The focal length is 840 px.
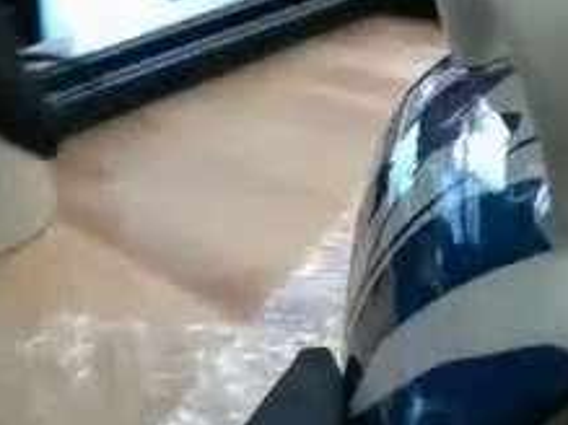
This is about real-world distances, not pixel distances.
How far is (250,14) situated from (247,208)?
272mm

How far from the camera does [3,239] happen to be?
37.8cm

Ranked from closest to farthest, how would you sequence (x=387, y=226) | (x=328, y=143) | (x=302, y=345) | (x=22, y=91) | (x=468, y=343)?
(x=468, y=343), (x=387, y=226), (x=22, y=91), (x=302, y=345), (x=328, y=143)

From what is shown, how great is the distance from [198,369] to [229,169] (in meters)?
0.16

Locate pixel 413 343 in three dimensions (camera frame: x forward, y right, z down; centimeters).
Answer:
(8.6, 1.3, 1.3)

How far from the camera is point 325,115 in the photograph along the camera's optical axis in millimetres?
482

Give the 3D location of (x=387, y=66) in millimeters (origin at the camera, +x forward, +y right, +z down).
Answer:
(544, 66, -93)

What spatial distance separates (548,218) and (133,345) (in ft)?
0.80

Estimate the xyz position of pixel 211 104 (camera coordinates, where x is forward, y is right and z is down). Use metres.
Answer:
(0.515, -0.044, -0.064)

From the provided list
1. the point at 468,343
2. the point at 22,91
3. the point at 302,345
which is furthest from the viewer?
the point at 302,345

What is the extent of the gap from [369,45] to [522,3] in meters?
0.51

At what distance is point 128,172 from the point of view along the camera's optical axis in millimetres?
441

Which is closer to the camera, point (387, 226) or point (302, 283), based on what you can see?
point (387, 226)

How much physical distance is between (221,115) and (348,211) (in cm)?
14.1

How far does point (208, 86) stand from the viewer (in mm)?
542

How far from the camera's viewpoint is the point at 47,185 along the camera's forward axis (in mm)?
400

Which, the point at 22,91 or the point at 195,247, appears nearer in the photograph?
the point at 22,91

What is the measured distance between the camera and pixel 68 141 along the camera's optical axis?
19.19 inches

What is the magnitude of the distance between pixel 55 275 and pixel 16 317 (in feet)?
0.10

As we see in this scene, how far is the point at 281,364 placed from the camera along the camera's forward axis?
0.29 m

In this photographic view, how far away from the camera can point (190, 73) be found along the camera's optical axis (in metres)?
0.54

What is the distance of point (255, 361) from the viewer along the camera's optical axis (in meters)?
0.30

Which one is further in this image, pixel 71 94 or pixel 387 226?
pixel 71 94
